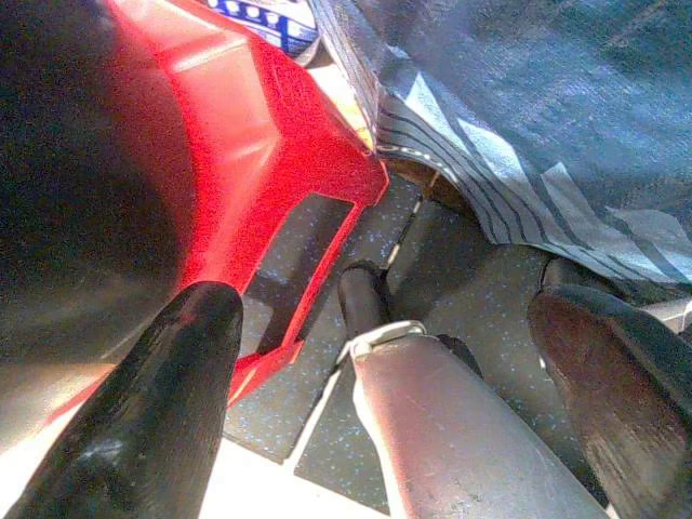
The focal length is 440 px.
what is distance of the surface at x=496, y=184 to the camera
Roughly 15.9 inches
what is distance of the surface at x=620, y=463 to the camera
Roughly 2.8 inches
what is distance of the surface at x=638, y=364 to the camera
Roughly 2.6 inches
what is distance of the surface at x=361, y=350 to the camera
Roughly 12.7 inches
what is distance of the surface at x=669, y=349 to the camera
Roughly 2.6 inches
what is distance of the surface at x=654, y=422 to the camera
Roughly 2.5 inches
